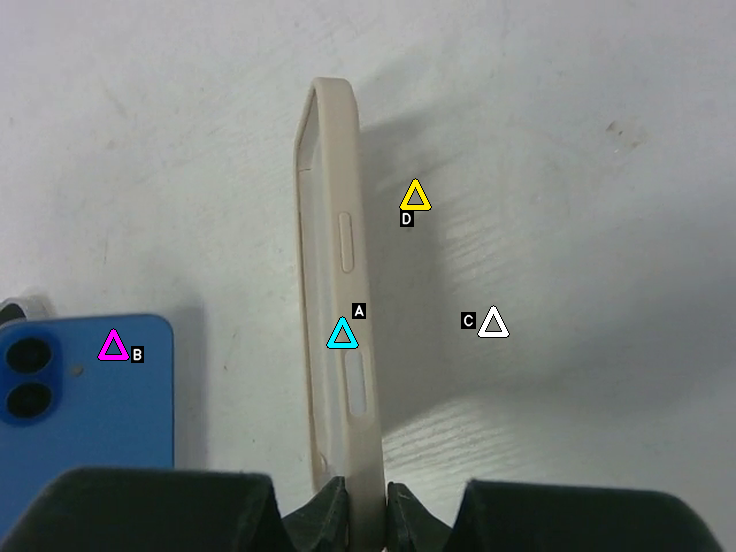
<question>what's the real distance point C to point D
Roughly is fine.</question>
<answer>2 inches</answer>
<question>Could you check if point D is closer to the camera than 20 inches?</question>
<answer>yes</answer>
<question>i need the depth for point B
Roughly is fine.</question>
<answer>8 inches</answer>
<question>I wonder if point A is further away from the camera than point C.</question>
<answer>no</answer>
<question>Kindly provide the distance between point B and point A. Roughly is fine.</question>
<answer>5 inches</answer>
